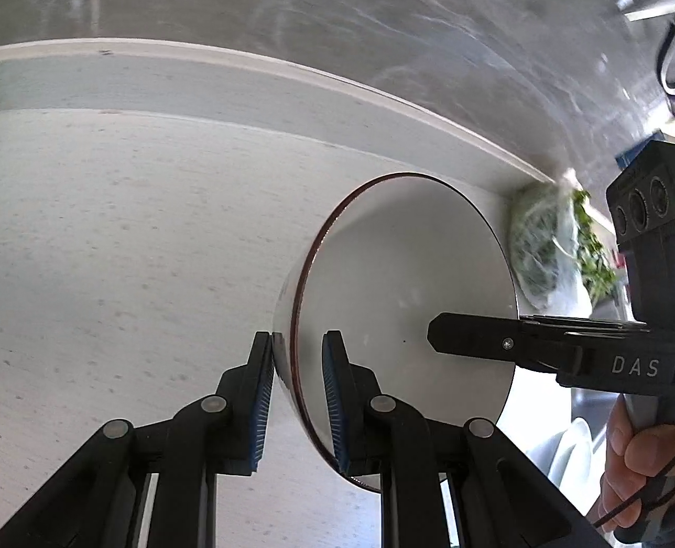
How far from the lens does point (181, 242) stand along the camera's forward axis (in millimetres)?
177

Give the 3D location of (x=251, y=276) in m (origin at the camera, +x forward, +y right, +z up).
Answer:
(0.193, -0.052, -0.002)

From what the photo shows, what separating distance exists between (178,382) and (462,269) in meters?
0.166

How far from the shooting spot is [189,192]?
0.188m

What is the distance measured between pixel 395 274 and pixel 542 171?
34.9cm

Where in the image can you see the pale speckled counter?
[72, 249]

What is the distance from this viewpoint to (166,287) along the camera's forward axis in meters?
0.167

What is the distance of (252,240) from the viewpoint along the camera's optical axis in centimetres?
20.0

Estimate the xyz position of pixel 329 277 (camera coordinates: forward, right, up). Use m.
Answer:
(0.155, -0.004, -0.002)

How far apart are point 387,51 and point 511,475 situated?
0.258 meters

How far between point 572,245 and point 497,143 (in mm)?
154

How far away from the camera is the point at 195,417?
0.067 meters

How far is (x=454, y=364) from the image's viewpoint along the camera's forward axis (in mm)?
165

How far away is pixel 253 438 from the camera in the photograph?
70mm

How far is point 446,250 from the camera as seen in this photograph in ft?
0.536

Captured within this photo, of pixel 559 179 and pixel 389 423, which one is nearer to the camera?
pixel 389 423

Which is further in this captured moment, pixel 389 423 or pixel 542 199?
pixel 542 199

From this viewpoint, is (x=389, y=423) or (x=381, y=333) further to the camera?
(x=381, y=333)
